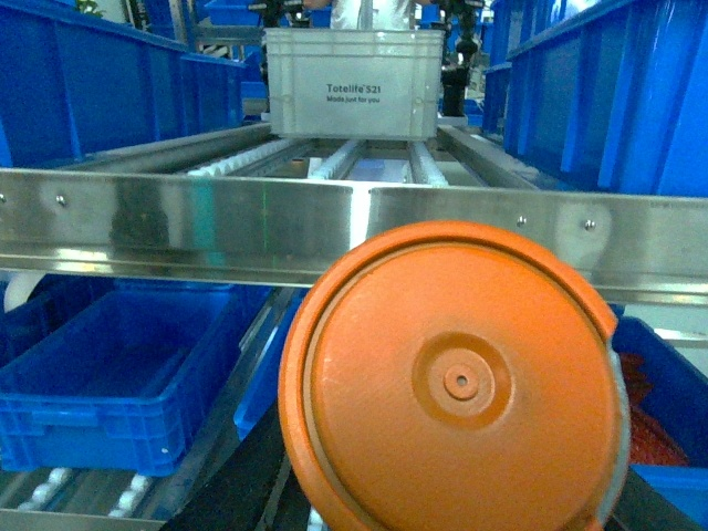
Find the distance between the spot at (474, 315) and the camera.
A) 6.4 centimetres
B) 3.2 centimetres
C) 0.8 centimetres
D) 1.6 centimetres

A

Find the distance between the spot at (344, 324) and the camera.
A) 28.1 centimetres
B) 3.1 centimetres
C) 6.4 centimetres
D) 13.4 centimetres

C

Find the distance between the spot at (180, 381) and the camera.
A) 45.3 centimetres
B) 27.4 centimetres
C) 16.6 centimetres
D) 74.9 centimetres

D

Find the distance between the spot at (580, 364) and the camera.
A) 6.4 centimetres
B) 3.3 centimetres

A

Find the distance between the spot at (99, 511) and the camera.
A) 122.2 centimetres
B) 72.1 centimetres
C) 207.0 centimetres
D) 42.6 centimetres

B

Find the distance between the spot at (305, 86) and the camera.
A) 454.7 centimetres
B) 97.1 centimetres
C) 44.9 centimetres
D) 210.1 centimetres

B

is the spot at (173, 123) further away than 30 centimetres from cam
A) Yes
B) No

A

